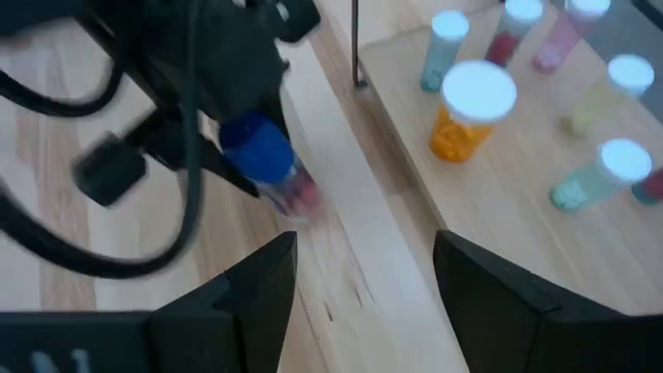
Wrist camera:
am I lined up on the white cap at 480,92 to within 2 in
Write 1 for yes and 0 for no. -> 0
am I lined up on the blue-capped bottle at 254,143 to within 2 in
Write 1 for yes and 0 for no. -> 0
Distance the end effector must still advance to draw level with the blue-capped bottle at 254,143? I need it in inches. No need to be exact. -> Around 5 in to go.
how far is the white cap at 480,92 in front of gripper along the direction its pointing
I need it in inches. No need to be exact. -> 5 in ahead.
